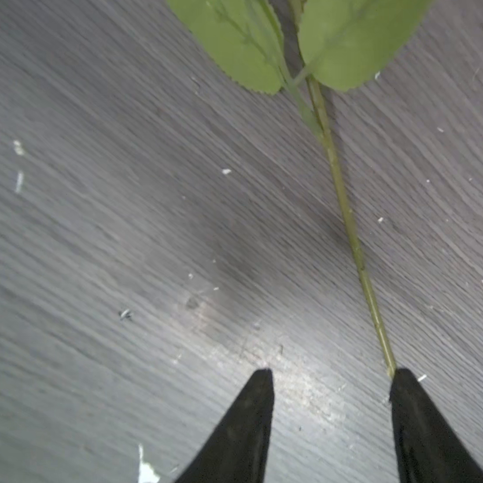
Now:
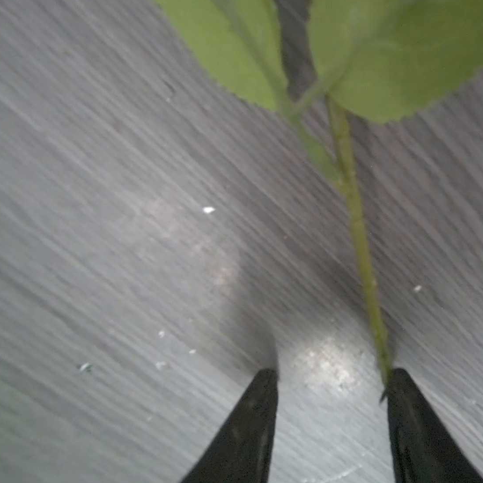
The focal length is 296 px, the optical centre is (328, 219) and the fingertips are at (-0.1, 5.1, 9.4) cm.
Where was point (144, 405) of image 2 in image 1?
[175, 343]
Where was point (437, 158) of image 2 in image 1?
[382, 125]
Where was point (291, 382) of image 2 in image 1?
[296, 308]
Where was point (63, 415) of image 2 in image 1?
[103, 363]
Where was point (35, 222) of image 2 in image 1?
[89, 190]
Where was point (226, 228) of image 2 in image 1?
[240, 184]
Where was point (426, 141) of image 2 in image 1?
[373, 113]
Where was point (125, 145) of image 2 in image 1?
[163, 126]
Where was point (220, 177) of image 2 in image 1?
[234, 146]
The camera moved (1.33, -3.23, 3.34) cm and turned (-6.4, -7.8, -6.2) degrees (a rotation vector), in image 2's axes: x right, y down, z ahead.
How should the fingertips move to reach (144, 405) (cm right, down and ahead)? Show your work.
Same point in image 1: (175, 343)
Lens distortion: small
Without the rotation = (175, 343) rotated by (6.4, 7.8, 6.2) degrees = (218, 286)
Shift in y = 286 − 405 = -119 px
Pixels from centre = 286 − 219 = 67 px
Depth = (focal length × move down − pixels from centre × move ahead) / shift = (296 × (-3.23) − 67 × 3.34) / (-119) = (-956.08 − 223.78) / (-119) = -1179.86 / (-119) = 9.9 cm
Right of the camera ≈ -6.2 cm
Down from the camera ≈ 5.9 cm
Offset = (right, down, depth) − fingertips = (-6.2, 5.9, 9.9) − (-0.1, 5.1, 9.4) = (-6.1, 0.8, 0.5) cm
Between the fingers? no
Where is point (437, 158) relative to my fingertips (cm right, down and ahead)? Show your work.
Same point in image 1: (382, 125)
Lens distortion: small
Without the rotation = (382, 125) rotated by (6.4, 7.8, 6.2) degrees = (441, 92)
Shift in y = 92 − 158 = -66 px
Pixels from centre = 92 − 219 = -127 px
Depth = (focal length × move down − pixels from centre × move ahead) / shift = (296 × (-3.23) − (-127) × 3.34) / (-66) = (-956.08 − (-424.18)) / (-66) = -531.9 / (-66) = 8.1 cm
Right of the camera ≈ 3.0 cm
Down from the camera ≈ -1.5 cm
Offset = (right, down, depth) − fingertips = (3.0, -1.5, 8.1) − (-0.1, 5.1, 9.4) = (3.1, -6.6, -1.3) cm
Between the fingers? no
